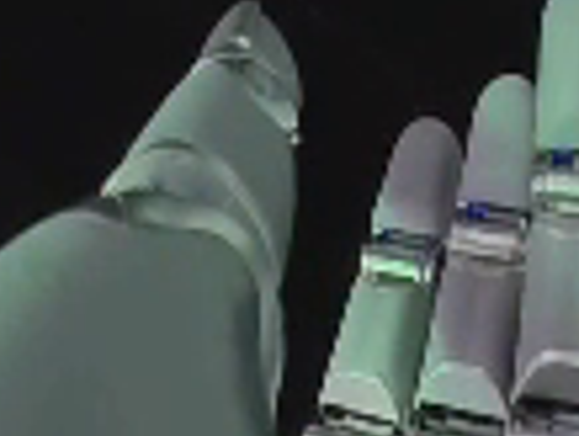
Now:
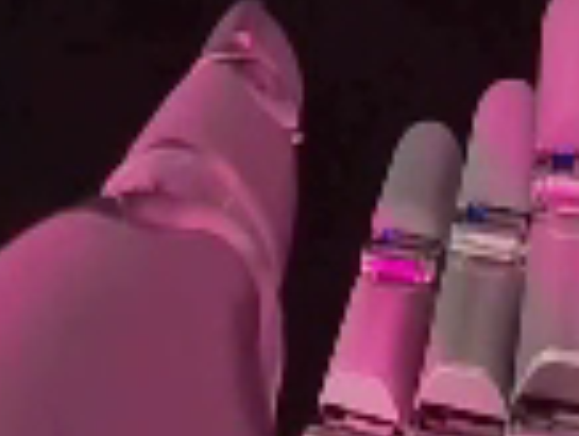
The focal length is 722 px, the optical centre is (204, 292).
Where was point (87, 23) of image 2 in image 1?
[117, 70]
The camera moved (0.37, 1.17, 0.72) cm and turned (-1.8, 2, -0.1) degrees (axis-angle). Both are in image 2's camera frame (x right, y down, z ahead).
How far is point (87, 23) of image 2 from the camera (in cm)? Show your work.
Same point in image 1: (117, 70)
Lens distortion: too large to triangulate
Depth: about 63.1 cm
